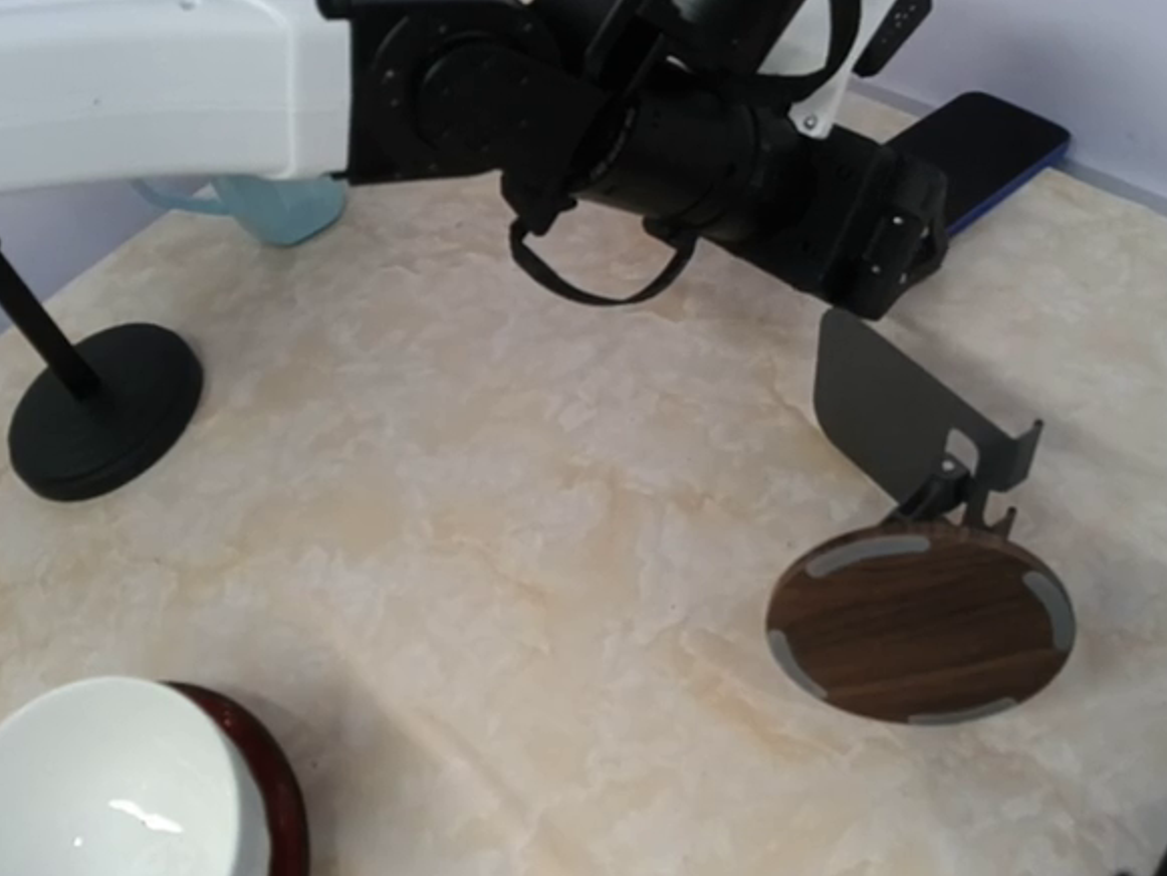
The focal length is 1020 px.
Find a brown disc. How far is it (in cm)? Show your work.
Location: (900, 621)
Endpoints: (768, 623), (1075, 623)
Size in the image = 1075 - 768 = 307 px
True size ≈ 9.3 cm
Depth = focal length × true size / size in the image = 1020 × 9.3 / 307 = 30.9 cm
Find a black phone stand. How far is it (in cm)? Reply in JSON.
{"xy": [115, 396], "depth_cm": 49.4}
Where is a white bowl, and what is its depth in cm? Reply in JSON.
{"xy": [127, 806], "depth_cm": 31.7}
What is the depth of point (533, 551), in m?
0.408
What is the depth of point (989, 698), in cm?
31.6
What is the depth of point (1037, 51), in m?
0.501
